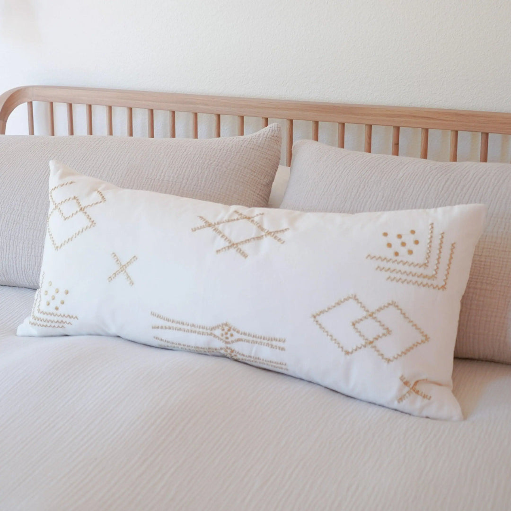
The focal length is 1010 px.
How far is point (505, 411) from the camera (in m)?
1.982
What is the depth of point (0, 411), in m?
1.904
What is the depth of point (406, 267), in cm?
197.9
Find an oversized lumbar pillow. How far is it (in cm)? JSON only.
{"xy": [264, 286], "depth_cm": 201.3}
